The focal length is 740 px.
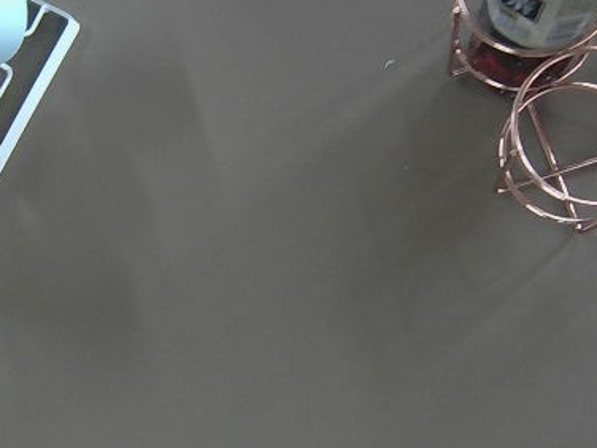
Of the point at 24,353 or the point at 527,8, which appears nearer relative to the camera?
the point at 527,8

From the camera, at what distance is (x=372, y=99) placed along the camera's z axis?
1.693 ft

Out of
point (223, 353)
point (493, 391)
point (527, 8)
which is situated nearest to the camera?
point (527, 8)

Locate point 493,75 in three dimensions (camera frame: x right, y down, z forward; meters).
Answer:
(0.121, -0.092, 0.459)

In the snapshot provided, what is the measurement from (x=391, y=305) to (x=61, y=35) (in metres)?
0.316

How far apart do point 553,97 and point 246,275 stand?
9.45 inches

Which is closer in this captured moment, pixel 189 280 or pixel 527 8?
pixel 527 8

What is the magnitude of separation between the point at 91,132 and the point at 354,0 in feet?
0.703

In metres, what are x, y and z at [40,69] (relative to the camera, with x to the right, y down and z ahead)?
(-0.193, -0.116, 0.560)

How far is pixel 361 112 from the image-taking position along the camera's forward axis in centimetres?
51.6

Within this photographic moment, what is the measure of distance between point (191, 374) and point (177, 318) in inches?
1.56

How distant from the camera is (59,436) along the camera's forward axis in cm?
51.7

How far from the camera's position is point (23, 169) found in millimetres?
554

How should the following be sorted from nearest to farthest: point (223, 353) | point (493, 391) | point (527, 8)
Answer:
point (527, 8)
point (493, 391)
point (223, 353)

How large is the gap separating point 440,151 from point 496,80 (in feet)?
0.209

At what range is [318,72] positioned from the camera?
1.725 ft

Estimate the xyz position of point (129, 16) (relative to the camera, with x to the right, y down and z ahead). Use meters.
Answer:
(-0.126, -0.155, 0.558)

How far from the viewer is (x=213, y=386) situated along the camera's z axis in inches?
19.83

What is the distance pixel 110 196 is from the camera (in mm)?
539

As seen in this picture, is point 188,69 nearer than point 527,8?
No

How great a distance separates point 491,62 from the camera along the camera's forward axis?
447 mm

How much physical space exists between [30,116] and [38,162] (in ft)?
0.119

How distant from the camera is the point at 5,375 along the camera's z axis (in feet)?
1.742
